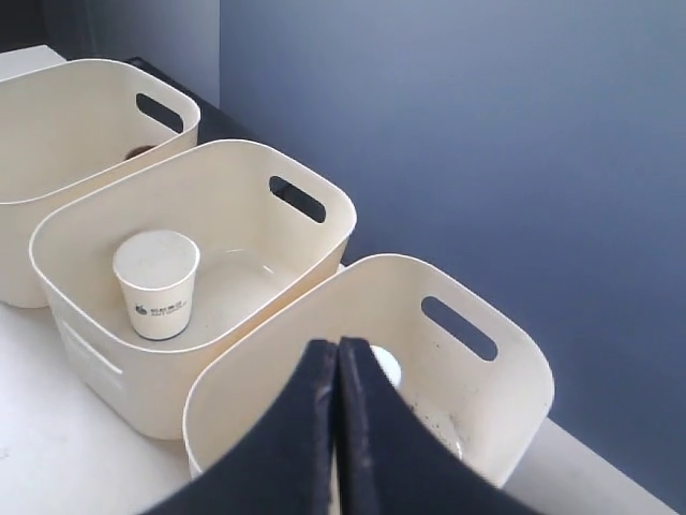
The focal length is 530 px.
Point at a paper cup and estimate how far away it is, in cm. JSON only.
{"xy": [157, 282], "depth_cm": 47.6}
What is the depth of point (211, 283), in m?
0.57
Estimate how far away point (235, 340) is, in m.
0.37
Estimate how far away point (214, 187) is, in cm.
54.6
